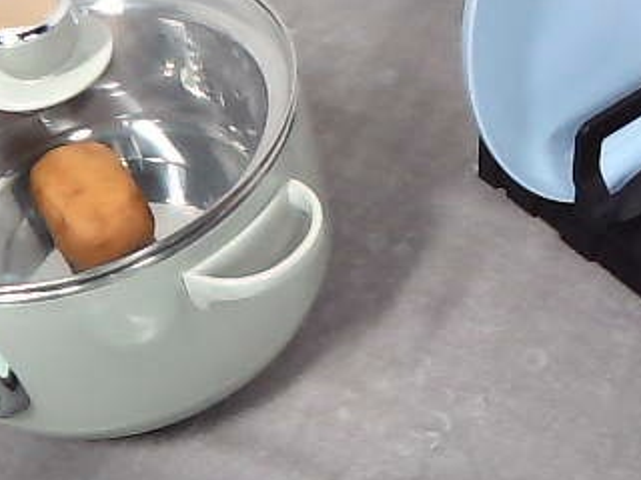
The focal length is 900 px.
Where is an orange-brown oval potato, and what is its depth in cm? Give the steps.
Position in the image: (93, 199)
Endpoints: (47, 223), (133, 180)
Size in pixels = sqrt((133 - 47)**2 + (223 - 180)**2) = 96 px
Real size ~ 5.1 cm
Depth = focal length * real size / size in pixels = 900 * 5.1 / 96 = 47.8 cm
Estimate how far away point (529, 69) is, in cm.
48.1
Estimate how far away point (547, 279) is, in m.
0.509
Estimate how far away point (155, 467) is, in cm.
48.1
